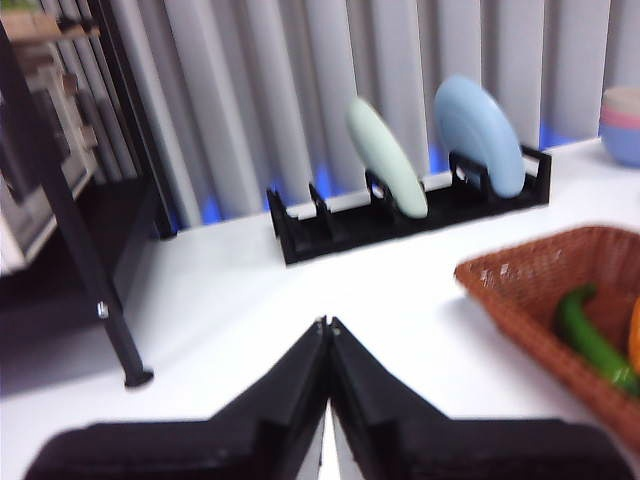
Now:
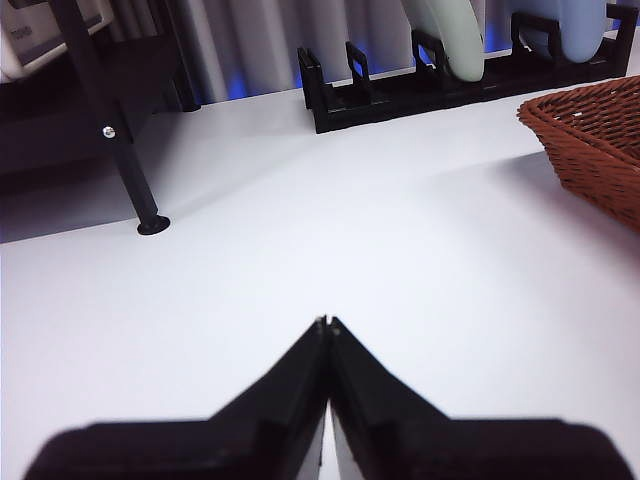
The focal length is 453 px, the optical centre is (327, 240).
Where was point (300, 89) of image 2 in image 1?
[269, 215]
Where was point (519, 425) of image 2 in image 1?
on the gripper
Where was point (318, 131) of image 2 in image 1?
[287, 262]
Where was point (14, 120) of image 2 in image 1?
[17, 304]
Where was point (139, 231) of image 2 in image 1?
[125, 385]
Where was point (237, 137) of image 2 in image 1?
[213, 270]
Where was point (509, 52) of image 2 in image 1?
[450, 181]
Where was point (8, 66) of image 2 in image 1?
[12, 259]
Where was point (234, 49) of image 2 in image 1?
[208, 180]
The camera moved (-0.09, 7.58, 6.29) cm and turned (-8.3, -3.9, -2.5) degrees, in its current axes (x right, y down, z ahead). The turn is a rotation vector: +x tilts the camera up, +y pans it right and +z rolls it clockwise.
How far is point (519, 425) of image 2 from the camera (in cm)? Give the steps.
Match in image 1: it moves with the camera, so can't triangulate
Depth ≈ 5.6 cm
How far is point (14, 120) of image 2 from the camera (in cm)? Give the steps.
Match in image 1: (17, 304)
Lens distortion: small
With the camera's turn undone = (17, 304) rotated by (8.3, 3.9, 2.5) degrees = (61, 224)
Disparity in y = 224 - 120 = 104 px
Pixels from centre = 224 - 240 = -16 px
Depth = (focal length * move down - pixels from centre * move ahead) / disparity = (453 * 7.58 - (-16) * 6.29) / 104 = (3433.74 - (-100.64)) / 104 = 3534.38 / 104 = 34.0 cm
